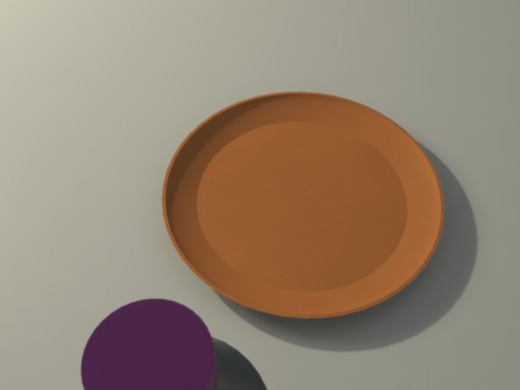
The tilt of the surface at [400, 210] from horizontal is 0 degrees.
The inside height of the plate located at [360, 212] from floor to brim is 0.9 cm.
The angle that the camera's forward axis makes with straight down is 37 degrees.
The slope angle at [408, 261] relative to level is 24 degrees.
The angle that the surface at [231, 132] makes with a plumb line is 69 degrees.
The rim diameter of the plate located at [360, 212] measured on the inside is 16.9 cm.
